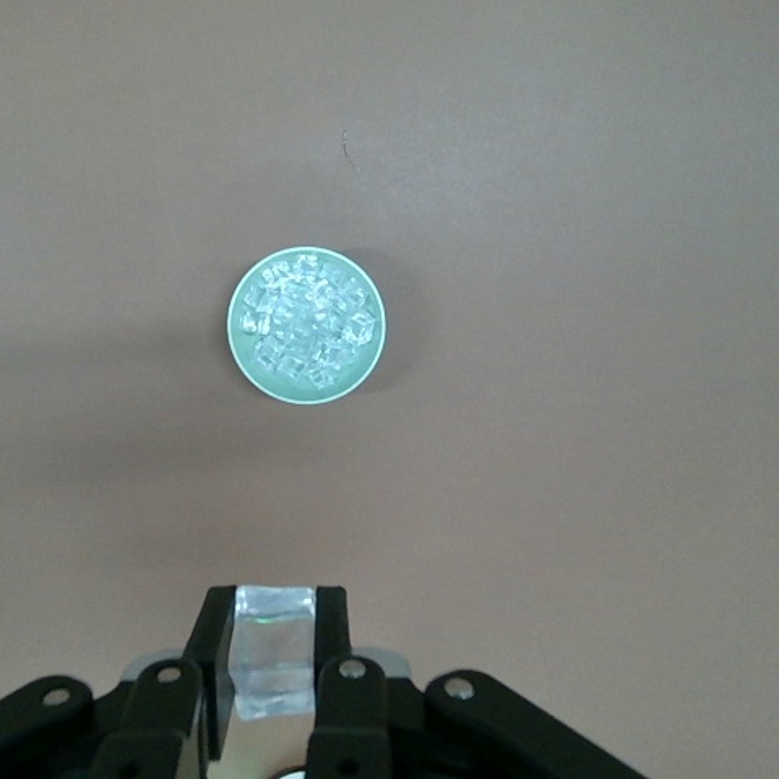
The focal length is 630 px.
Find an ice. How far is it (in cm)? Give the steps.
Position in the image: (271, 645)
Edge pixels: (271, 588), (271, 716)
Size in the image = 716 - 588 = 128 px
Actual size: about 2.9 cm
Distance = focal length * actual size / size in the image = 630 * 2.9 / 128 = 14.3 cm
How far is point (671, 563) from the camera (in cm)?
63.0
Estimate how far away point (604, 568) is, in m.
0.634
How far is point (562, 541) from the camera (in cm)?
62.7
